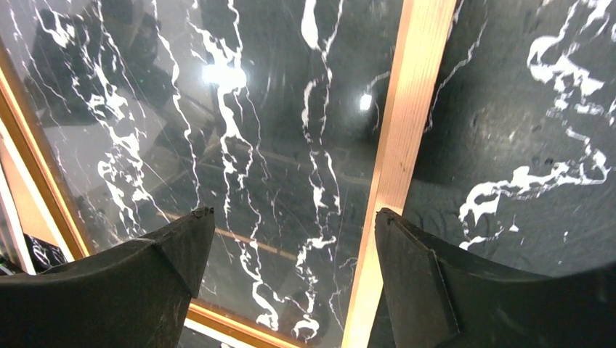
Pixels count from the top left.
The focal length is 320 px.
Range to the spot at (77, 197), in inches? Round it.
12
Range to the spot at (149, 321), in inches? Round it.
3
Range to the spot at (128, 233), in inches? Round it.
12
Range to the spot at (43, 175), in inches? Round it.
12
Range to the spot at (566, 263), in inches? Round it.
6
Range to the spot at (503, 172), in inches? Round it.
6
